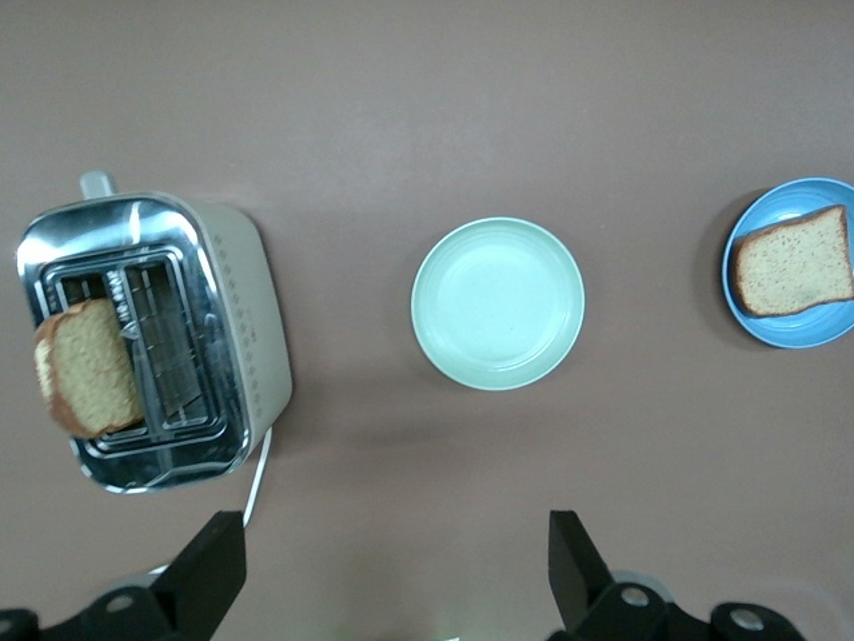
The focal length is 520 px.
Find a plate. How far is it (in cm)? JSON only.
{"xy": [499, 287], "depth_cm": 60.4}
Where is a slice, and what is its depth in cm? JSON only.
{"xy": [90, 394], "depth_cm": 40.3}
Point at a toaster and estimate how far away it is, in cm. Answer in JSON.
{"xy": [179, 266], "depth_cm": 41.2}
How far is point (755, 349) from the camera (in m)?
0.633
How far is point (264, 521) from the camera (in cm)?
64.7
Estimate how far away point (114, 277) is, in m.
0.411
